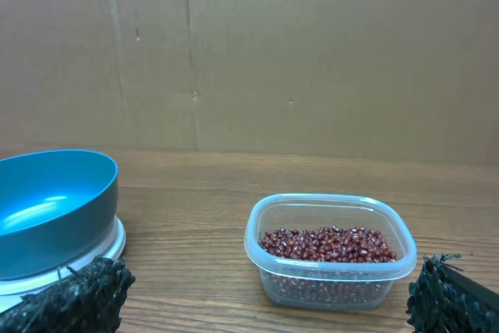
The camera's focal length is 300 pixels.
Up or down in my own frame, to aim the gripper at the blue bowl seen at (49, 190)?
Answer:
For pointing at the blue bowl seen at (49, 190), the required vertical shift in the gripper's frame is down.
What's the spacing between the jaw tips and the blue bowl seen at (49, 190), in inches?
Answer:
Around 15.3 in to the blue bowl seen at (49, 190).
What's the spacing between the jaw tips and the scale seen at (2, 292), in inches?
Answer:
Around 11.7 in to the scale seen at (2, 292).
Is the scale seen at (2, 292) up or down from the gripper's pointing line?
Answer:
In the tool frame, the vertical direction toward the scale seen at (2, 292) is down.
